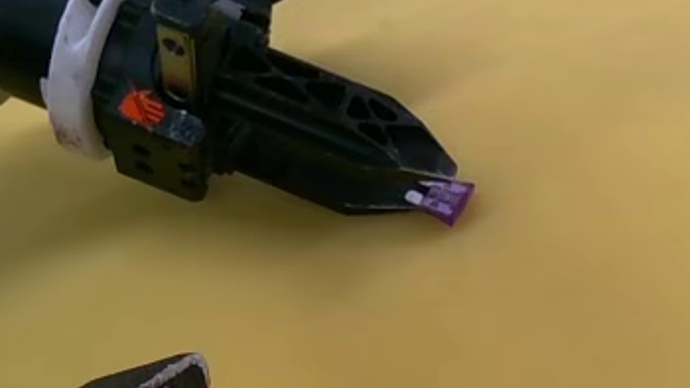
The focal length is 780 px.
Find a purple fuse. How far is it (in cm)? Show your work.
Location: (440, 197)
Opposite edges: (421, 183), (464, 207)
Apparent size = √((464 − 421)² + (207 − 183)²) = 49 px
True size ≈ 1.6 cm
Depth = focal length × true size ÷ apparent size = 780 × 1.6 ÷ 49 = 25.5 cm
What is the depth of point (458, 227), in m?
0.246
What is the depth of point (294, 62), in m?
0.231
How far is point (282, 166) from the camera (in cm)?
24.1
